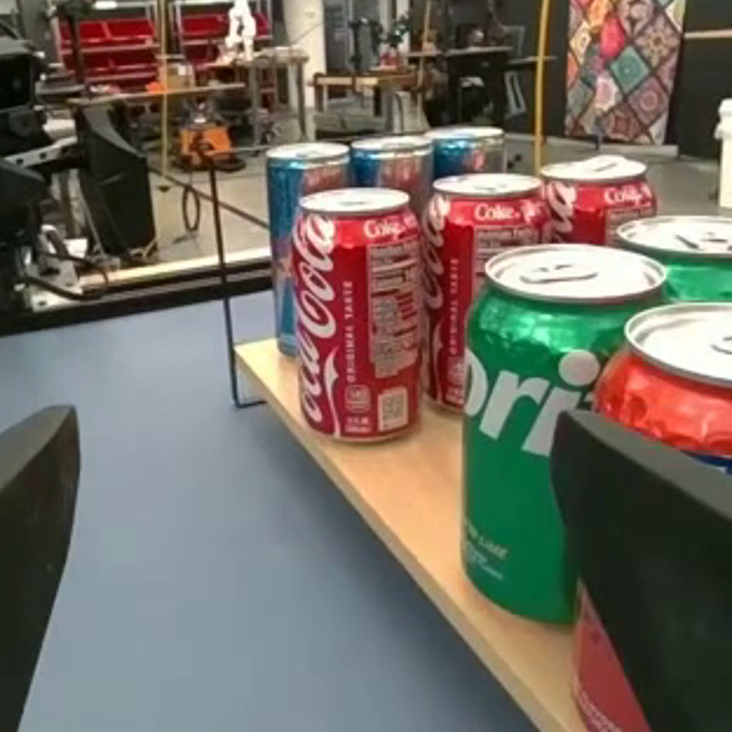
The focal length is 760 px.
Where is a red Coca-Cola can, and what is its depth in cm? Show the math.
Location: (355, 224)
Edges: (355, 188), (361, 439)
Apparent size = √((361 - 355)² + (439 - 188)²) = 251 px
Physical size ≈ 12.8 cm
Depth = focal length · physical size / apparent size = 760 · 12.8 / 251 = 38.8 cm
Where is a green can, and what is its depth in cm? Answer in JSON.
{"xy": [559, 301], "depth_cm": 22.4}
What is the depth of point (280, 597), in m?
0.350
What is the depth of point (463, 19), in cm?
391.8
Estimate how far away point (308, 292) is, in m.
0.380
